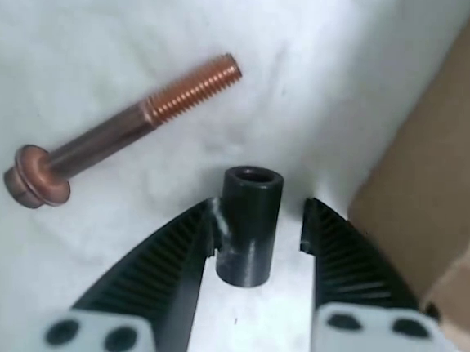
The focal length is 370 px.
**To grasp the black sleeve, what opening width is needed?**
17 millimeters

**How long is the black sleeve please?**
41 millimeters

